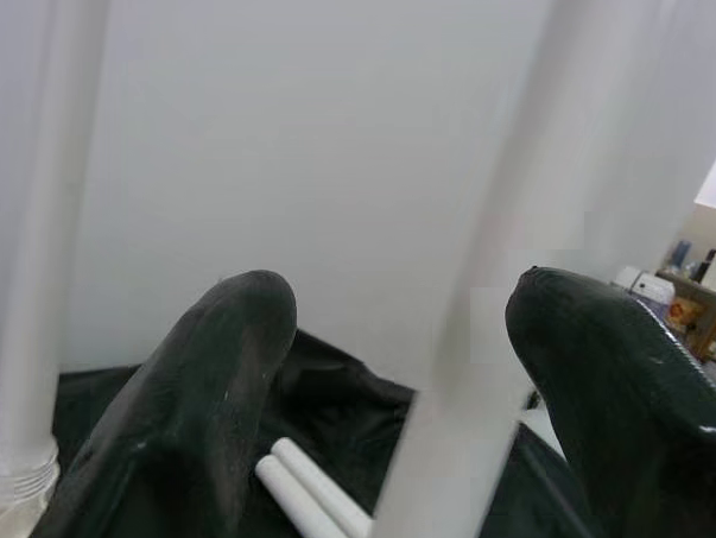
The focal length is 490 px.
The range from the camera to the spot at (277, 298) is 86 mm.
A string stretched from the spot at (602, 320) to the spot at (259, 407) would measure 54 mm.
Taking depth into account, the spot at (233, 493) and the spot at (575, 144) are 112 mm apart.
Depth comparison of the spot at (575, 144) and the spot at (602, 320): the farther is the spot at (575, 144).
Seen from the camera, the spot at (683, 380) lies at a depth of 58 mm.
